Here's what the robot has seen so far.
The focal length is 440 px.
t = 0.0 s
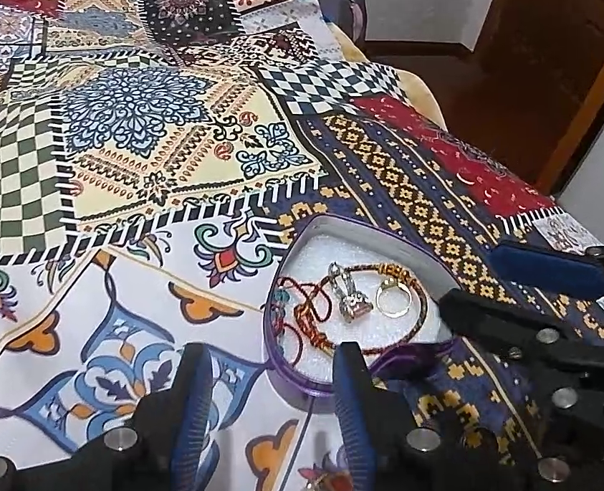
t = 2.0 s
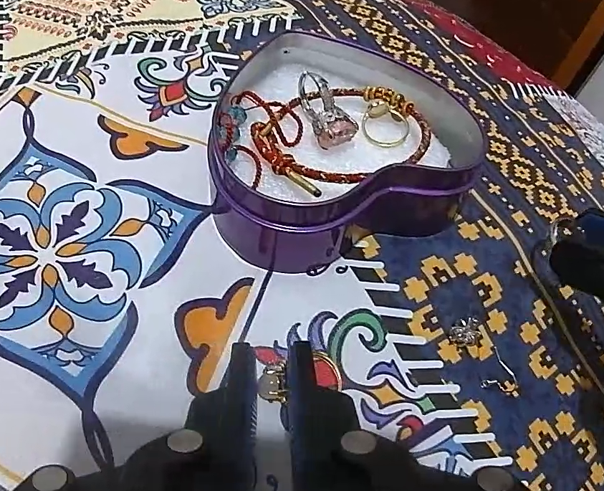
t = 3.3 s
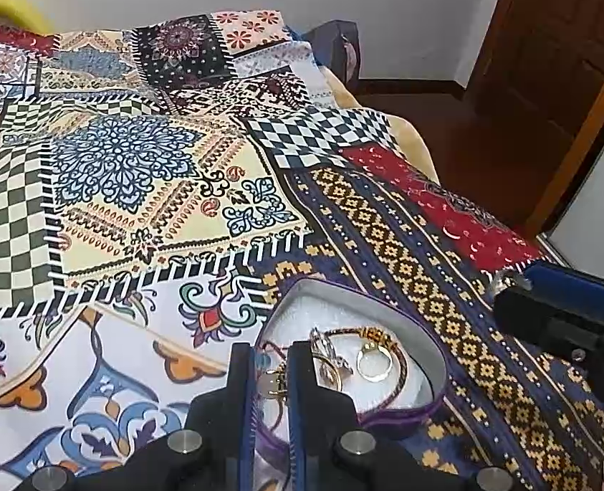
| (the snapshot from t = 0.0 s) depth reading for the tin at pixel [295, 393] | 19.8 centimetres. |
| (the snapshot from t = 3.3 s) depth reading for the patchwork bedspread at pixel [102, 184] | 29.2 centimetres. |
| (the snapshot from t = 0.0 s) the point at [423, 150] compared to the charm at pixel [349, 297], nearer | The charm at pixel [349, 297]. |
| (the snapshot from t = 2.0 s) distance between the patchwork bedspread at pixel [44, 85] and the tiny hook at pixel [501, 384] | 23.0 centimetres. |
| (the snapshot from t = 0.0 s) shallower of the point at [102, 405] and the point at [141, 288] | The point at [102, 405]. |
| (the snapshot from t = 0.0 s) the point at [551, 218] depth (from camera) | 32.4 centimetres. |
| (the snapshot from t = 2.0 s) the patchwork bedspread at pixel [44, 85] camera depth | 17.3 centimetres. |
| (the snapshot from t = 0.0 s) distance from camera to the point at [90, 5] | 59.0 centimetres. |
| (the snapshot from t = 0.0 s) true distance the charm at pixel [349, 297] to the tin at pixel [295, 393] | 5.5 centimetres. |
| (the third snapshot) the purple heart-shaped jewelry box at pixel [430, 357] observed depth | 21.4 centimetres. |
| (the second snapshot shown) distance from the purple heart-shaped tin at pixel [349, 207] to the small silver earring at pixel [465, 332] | 6.1 centimetres. |
